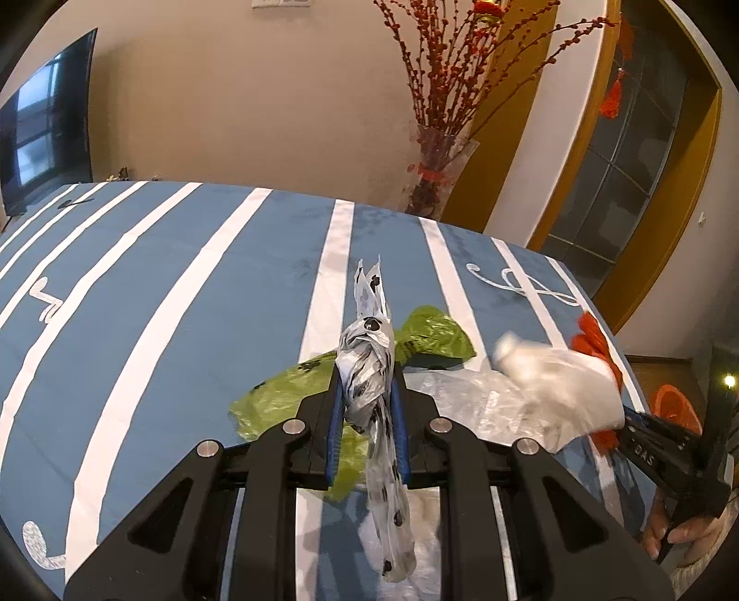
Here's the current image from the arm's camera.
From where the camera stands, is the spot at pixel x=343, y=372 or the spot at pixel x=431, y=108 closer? The spot at pixel x=343, y=372
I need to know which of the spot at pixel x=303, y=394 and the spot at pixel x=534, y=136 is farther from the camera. The spot at pixel x=534, y=136
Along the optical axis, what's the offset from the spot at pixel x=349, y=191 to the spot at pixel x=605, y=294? About 51.1 centimetres
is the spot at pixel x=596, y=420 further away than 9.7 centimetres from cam Yes
